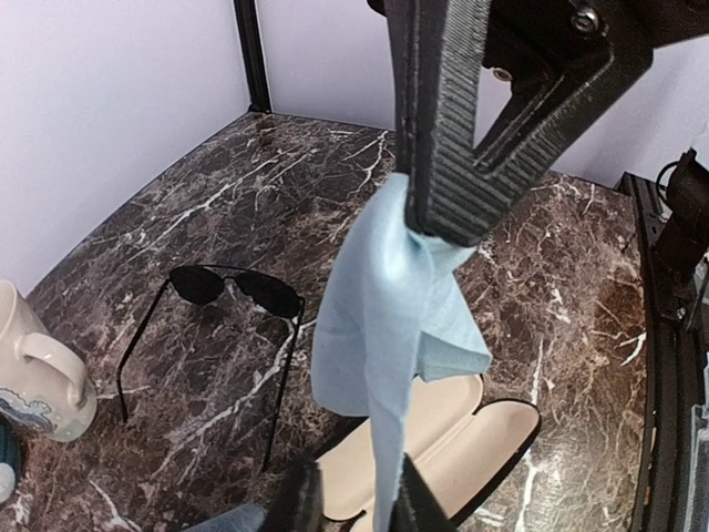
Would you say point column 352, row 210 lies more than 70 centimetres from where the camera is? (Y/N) N
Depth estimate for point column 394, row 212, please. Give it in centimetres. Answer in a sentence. It's about 7.5 centimetres away.
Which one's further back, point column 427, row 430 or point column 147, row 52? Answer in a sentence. Point column 147, row 52 sits farther back.
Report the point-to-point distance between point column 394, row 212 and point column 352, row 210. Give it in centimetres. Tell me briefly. Straight line: 39.0 centimetres.
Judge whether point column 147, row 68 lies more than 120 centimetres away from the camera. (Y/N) N
